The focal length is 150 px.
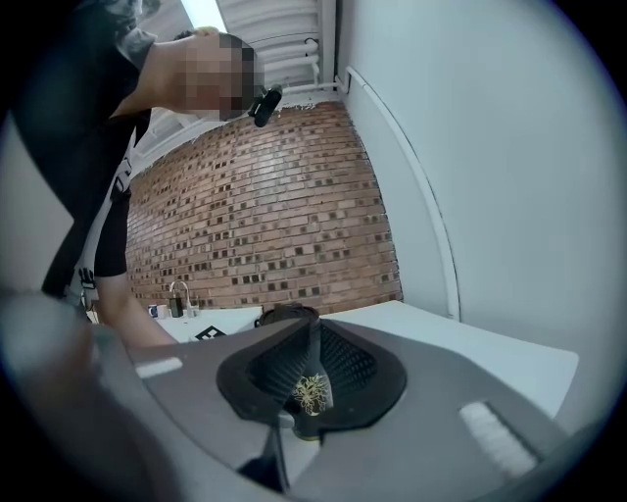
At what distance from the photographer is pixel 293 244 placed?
2.786 feet

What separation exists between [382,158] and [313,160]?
1.489 feet

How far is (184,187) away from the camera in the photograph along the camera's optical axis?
0.954 metres

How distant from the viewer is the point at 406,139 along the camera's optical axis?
499mm

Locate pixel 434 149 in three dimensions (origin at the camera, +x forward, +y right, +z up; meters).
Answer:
(0.378, 0.405, 0.335)

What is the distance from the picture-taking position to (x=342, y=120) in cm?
99.6

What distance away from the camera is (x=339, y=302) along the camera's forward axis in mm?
793

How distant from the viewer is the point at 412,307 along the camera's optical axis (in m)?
0.579

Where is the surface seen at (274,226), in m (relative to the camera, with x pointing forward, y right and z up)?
(0.869, -0.255, 0.117)

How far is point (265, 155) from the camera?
95.5cm

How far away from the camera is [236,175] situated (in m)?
0.938

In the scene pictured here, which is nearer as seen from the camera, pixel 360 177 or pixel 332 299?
pixel 332 299

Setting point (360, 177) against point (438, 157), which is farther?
point (360, 177)

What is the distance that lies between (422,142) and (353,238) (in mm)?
578

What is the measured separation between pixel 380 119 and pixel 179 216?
153.0 centimetres

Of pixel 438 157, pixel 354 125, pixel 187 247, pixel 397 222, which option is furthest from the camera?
pixel 354 125

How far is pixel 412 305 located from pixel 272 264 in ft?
2.643
